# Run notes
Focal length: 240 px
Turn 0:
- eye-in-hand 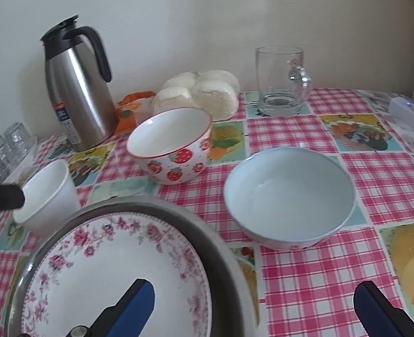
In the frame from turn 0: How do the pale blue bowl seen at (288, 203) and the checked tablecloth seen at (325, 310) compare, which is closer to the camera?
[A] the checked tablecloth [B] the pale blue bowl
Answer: [A]
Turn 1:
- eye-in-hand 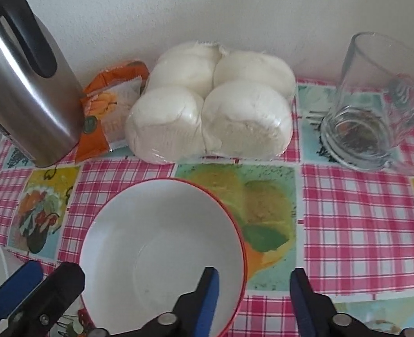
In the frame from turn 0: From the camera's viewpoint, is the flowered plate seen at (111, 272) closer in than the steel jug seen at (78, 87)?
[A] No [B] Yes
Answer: [B]
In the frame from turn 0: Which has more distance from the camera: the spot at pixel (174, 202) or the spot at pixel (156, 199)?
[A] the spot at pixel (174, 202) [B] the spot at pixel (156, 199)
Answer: [A]
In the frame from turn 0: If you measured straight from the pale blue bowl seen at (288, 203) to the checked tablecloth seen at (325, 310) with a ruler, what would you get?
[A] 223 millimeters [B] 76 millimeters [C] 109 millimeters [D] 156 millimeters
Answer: [C]
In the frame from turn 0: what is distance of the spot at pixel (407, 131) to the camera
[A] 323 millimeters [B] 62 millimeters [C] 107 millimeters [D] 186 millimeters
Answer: [A]
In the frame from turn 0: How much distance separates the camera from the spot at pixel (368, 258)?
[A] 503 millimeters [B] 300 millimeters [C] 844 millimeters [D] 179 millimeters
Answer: [D]
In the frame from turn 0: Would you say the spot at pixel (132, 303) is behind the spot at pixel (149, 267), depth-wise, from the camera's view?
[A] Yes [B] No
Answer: [B]
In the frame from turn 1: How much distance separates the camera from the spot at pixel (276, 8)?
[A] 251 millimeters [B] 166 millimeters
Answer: [A]
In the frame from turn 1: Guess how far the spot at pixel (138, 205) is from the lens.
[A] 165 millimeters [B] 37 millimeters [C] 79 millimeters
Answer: [A]
